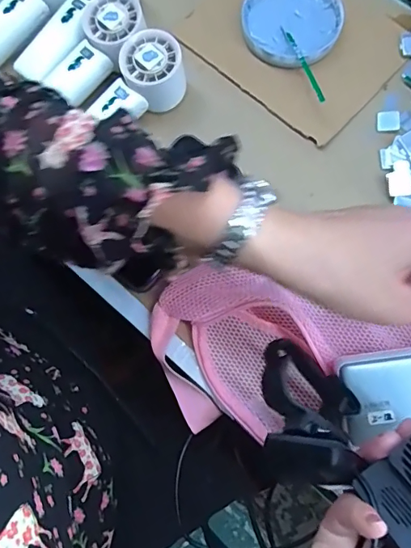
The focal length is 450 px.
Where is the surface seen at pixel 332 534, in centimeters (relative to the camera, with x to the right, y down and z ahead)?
(7.9, 16.1, 27.9)

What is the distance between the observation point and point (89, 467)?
0.370 meters

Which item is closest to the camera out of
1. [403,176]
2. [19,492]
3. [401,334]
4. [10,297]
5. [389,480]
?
[19,492]

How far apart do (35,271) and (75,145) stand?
253 mm

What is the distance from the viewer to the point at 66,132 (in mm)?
245

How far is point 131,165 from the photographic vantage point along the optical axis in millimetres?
237

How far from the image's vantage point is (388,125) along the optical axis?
0.441 metres

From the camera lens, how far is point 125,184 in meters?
0.235

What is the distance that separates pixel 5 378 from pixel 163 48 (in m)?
0.319

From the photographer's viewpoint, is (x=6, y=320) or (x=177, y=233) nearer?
(x=177, y=233)

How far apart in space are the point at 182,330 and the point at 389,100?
308 millimetres

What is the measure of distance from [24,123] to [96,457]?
273 millimetres

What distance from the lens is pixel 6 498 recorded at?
22.3cm

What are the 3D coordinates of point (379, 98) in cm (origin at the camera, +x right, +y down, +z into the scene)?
(17.4, -17.6, 45.3)

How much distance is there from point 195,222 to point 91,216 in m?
0.056

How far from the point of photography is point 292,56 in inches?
17.85

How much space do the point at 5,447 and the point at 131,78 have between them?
1.066 feet

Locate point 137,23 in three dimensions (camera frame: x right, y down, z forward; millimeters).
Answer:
(-64, -235, 427)

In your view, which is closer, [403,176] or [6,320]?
[403,176]

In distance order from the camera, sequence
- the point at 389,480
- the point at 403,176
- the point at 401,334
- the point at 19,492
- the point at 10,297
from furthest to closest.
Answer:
the point at 10,297 → the point at 403,176 → the point at 401,334 → the point at 389,480 → the point at 19,492

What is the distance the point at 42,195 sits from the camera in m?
0.248

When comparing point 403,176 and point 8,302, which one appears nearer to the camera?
point 403,176

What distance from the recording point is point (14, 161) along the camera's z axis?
242mm
